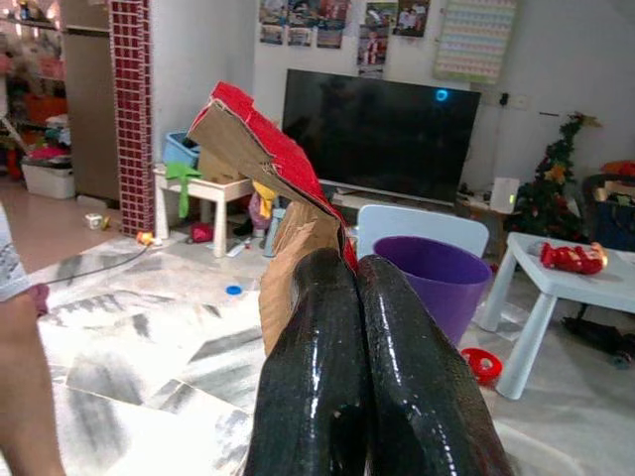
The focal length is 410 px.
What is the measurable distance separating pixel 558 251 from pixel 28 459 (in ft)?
5.039

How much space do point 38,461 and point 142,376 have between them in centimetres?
47.8

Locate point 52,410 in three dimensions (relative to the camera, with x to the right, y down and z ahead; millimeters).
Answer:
(-557, 358, 836)

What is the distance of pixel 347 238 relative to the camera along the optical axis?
0.102m

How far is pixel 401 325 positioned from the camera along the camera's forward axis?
2.60 inches

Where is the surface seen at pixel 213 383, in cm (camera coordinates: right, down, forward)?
(-34.7, 47.4, 131.0)

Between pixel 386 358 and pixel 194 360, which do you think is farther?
pixel 194 360

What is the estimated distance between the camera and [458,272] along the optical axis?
1.027 metres

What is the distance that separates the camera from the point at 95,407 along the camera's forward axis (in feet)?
3.821

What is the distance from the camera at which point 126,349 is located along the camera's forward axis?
1419 mm

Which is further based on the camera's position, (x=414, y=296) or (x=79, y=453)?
(x=79, y=453)

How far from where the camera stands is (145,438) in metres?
1.084

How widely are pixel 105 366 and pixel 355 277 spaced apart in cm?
149.4

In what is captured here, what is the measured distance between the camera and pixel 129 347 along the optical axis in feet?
4.681

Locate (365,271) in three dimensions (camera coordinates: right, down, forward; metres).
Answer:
(0.009, 0.007, 0.083)

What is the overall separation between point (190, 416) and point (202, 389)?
0.367ft

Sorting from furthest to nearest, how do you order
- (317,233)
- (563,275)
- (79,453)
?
(563,275)
(79,453)
(317,233)

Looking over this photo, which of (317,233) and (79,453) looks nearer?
(317,233)

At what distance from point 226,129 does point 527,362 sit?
1.512 m

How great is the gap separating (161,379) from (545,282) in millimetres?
1269

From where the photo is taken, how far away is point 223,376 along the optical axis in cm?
134.6

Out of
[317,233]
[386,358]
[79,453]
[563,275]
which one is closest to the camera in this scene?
[386,358]

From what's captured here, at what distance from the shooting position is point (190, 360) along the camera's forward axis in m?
1.402
